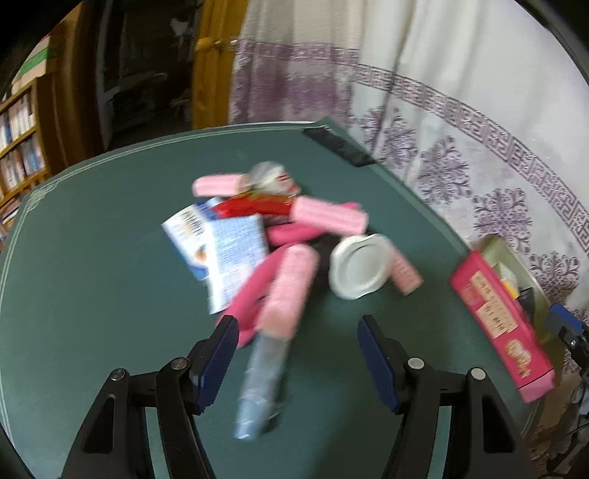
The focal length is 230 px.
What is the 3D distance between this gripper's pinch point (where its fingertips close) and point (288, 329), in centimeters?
2.7

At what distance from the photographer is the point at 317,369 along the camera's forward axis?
16.8 centimetres

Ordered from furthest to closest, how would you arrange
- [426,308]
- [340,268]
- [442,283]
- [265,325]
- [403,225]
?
1. [403,225]
2. [442,283]
3. [426,308]
4. [340,268]
5. [265,325]

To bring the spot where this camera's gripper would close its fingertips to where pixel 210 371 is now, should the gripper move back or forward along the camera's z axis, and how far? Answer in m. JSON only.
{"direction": "back", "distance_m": 0.058}

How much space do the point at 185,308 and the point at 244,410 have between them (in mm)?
99

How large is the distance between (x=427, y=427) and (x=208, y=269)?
0.176 metres

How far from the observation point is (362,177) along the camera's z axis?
0.382 metres

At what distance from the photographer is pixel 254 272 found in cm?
17.3

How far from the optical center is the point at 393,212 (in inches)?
13.09

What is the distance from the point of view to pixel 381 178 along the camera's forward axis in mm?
400

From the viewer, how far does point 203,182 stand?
243 mm

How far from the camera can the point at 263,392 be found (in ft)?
0.441

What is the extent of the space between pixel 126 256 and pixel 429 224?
0.436 metres

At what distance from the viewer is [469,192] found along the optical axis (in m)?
0.307

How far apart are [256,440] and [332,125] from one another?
620mm

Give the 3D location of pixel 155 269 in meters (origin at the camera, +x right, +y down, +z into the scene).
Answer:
(-0.140, 0.010, 0.190)

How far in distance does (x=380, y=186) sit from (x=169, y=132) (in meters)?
2.635

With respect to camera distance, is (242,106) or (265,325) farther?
(242,106)

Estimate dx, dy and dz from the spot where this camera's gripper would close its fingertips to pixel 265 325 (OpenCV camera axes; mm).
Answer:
(-22, 10, 19)

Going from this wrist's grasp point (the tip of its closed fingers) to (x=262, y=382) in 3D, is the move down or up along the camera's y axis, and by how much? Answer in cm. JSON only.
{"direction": "down", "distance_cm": 5.1}

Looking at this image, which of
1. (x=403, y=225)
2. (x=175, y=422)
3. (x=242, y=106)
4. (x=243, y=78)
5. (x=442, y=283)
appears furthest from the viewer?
(x=242, y=106)

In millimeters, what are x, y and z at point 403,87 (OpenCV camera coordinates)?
(194, -315, 295)

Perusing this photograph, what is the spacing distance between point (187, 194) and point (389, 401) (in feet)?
0.979

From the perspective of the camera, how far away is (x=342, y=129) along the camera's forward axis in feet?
1.625

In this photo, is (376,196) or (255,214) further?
(376,196)

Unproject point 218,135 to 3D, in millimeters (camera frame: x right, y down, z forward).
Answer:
(-160, -247, 383)

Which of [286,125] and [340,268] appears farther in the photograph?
[286,125]
